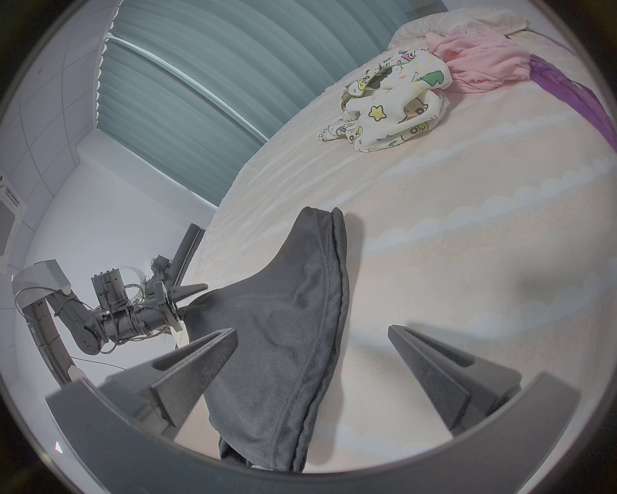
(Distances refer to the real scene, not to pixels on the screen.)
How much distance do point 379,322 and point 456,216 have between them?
0.325 ft

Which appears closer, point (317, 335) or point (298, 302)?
point (317, 335)

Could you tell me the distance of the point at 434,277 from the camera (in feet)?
0.31

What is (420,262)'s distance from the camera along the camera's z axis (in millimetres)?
108

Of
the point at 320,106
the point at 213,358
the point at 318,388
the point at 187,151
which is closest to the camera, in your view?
the point at 213,358

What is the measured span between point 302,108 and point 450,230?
64.30 inches

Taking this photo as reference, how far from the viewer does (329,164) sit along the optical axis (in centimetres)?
26.5

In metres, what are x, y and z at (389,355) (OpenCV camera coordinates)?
(0.055, 0.073, 0.093)

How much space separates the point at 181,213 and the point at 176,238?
15.48 inches

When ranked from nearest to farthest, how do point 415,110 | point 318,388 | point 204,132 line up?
point 318,388 → point 415,110 → point 204,132

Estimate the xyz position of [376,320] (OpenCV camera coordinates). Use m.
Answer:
(0.050, 0.054, 0.112)

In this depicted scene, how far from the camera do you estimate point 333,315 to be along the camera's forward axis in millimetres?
130

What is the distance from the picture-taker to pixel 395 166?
16.1 cm

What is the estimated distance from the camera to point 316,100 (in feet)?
2.55

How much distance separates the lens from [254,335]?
16.3 centimetres

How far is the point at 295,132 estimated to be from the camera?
0.60m

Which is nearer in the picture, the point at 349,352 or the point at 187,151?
the point at 349,352

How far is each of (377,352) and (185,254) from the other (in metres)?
2.66

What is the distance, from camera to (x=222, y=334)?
0.261 ft

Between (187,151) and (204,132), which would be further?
(187,151)

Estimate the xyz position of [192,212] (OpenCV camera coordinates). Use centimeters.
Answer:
(-182.2, -55.4, 226.8)

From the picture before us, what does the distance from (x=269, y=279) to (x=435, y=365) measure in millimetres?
180

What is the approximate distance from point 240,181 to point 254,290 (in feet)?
3.38
